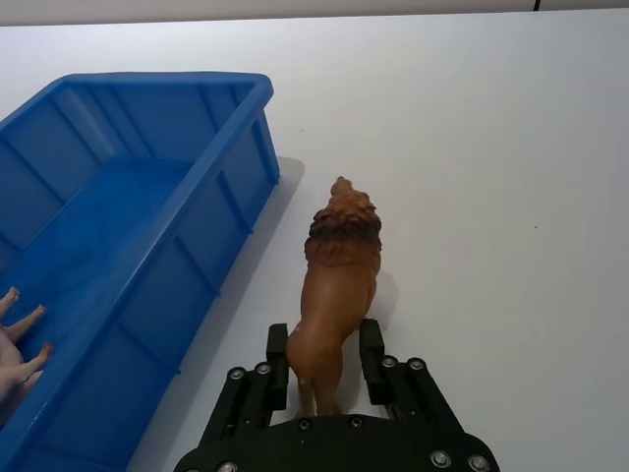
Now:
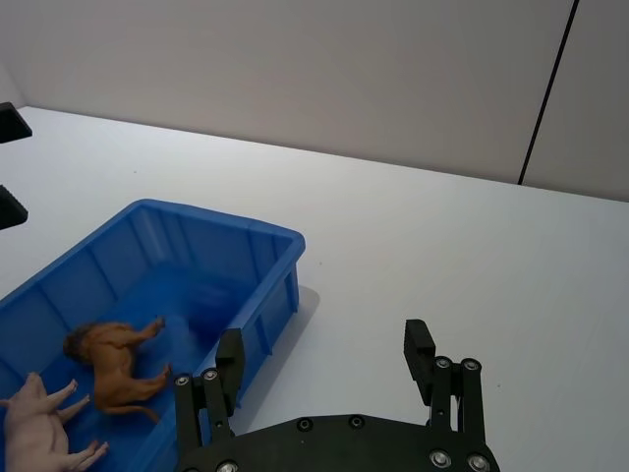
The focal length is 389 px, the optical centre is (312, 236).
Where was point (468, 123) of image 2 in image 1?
out of view
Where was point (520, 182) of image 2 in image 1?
[536, 8]
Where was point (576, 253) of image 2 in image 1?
[616, 67]
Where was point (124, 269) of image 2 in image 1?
[64, 167]
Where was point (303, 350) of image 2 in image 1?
[290, 223]
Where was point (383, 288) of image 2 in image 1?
[380, 143]
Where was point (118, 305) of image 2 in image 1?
[66, 210]
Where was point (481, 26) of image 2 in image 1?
out of view
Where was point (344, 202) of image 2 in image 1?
[323, 63]
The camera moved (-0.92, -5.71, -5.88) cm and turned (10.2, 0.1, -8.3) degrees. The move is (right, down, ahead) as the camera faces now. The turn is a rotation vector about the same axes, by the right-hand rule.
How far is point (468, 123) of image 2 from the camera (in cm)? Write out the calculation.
Match in image 1: out of view, so can't triangulate
Depth by eye ≈ 46.2 cm
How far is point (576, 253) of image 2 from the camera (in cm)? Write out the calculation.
Match in image 1: (616, 67)
Lens distortion: small
With the camera's turn undone = (616, 67) rotated by (-10.2, -0.1, 8.3) degrees = (616, 186)
Disparity in y = 186 - 253 = -67 px
Pixels from centre = 186 - 236 = -50 px
Depth = (focal length · move down - pixels from centre · move ahead) / disparity = (389 · (-5.71) - (-50) · (-5.88)) / (-67) = (-2221.19 - 294) / (-67) = -2515.19 / (-67) = 37.5 cm
